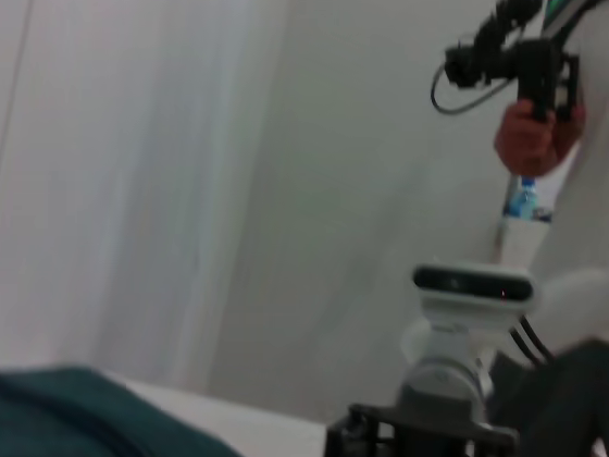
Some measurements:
| the spot at x=82, y=308 or the spot at x=398, y=184 farther away | the spot at x=398, y=184 |
| the pale curtain at x=116, y=165 camera distance | 0.93 m |
| the spot at x=150, y=178 camera depth | 1.06 m |
